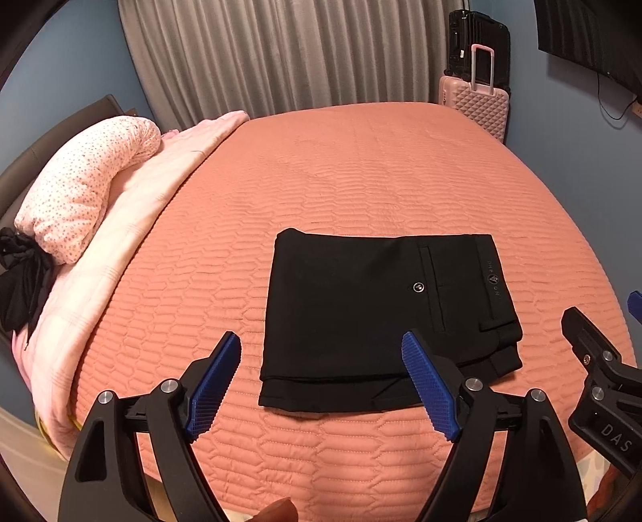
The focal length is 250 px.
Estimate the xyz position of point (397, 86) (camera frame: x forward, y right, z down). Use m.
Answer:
(1.278, 0.500, -1.221)

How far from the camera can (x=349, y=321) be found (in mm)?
297

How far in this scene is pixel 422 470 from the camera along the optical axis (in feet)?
0.63

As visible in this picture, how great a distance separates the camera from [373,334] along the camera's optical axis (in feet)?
0.91

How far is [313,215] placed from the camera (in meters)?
0.49

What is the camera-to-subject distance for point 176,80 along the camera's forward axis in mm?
1207

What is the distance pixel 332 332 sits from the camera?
289 mm

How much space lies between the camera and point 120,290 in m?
0.44

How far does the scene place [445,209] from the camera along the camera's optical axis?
448 millimetres

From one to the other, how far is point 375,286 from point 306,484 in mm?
264

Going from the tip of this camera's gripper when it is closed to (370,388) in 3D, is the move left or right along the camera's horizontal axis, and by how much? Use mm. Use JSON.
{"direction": "right", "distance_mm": 52}

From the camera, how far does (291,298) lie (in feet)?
1.07

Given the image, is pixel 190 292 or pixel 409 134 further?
pixel 409 134

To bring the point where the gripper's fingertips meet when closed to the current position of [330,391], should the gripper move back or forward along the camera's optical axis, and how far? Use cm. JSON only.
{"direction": "forward", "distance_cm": 11.4}

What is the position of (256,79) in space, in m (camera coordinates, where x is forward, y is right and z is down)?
(1.294, -0.450, -1.297)

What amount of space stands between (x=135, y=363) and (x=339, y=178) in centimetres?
58.1

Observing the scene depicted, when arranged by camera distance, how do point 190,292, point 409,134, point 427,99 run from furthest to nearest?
point 427,99
point 409,134
point 190,292

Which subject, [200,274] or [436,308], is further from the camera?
[200,274]

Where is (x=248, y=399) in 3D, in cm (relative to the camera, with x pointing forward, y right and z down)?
(27.7, -9.3, 16.3)

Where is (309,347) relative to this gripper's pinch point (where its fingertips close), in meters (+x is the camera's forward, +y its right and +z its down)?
(0.145, -0.014, 0.053)

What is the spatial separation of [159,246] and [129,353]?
0.921 feet

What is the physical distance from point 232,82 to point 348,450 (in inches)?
76.89

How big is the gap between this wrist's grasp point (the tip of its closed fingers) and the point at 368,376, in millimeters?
145

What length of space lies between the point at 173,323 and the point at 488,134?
3.801 ft

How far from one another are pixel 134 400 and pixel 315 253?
12.72 inches

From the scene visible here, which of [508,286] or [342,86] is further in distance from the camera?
[342,86]

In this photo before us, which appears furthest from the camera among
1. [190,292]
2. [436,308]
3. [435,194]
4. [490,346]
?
[435,194]
